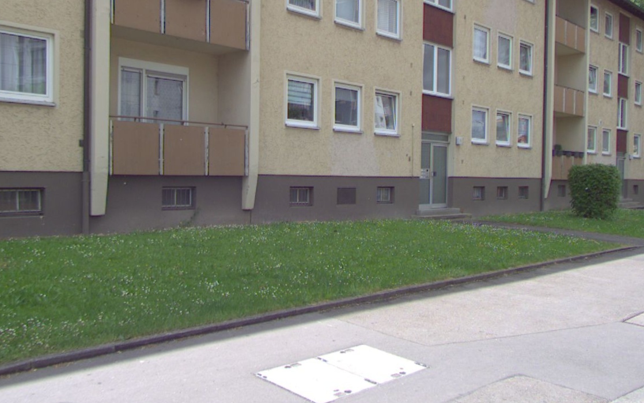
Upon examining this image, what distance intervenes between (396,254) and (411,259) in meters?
0.34

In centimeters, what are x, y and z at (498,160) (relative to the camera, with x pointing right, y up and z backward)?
(629, 144, -2178)

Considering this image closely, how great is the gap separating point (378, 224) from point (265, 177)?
110 inches

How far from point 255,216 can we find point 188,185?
1971 millimetres

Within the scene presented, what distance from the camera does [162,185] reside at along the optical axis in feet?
37.4

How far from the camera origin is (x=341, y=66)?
50.3ft

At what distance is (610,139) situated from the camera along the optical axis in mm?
30189

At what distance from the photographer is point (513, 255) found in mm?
10008

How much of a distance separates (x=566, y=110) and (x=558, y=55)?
8.69 ft

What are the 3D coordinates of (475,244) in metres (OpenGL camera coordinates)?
(2.77, -0.76, -11.08)

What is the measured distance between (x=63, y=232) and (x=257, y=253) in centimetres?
416

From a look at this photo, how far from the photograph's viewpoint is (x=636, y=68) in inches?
1276

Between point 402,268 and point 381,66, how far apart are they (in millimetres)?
9563

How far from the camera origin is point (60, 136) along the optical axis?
978 cm

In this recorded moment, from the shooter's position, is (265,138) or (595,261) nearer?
(595,261)

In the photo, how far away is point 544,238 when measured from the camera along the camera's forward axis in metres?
13.2

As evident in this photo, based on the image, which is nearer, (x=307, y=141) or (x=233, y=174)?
(x=233, y=174)

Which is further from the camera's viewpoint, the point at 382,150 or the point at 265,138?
the point at 382,150

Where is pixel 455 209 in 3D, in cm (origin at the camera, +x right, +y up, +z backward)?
(428, -24, -1947)

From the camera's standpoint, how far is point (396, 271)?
7.71 metres

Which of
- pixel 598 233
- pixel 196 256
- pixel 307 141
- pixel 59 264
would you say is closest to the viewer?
pixel 59 264

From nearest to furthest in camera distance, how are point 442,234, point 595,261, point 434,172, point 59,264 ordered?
point 59,264
point 595,261
point 442,234
point 434,172

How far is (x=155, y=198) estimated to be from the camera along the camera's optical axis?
446 inches
